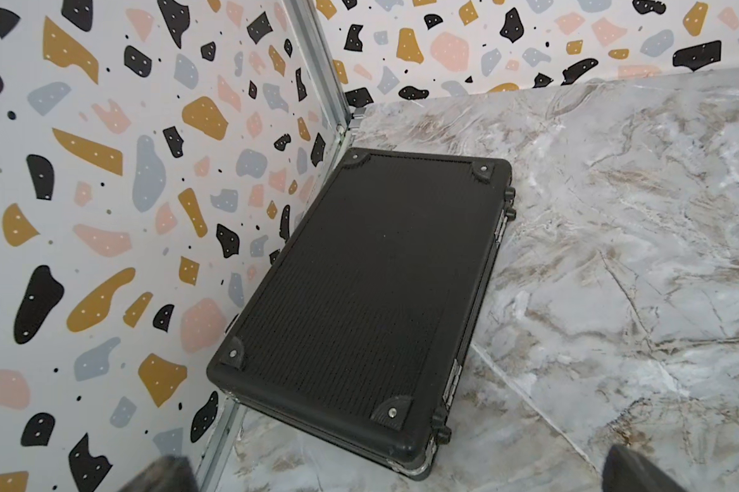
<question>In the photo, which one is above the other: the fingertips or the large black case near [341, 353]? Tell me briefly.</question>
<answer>The large black case near [341, 353] appears above the fingertips in the photo.</answer>
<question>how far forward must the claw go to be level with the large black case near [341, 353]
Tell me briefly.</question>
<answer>Roughly 20.5 cm ahead of the tips.</answer>
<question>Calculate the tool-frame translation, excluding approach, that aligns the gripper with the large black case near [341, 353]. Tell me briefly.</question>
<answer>It's 4.7 cm to the left and 15.0 cm down.</answer>
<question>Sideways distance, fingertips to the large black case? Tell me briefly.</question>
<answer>4.7 cm to the left.</answer>
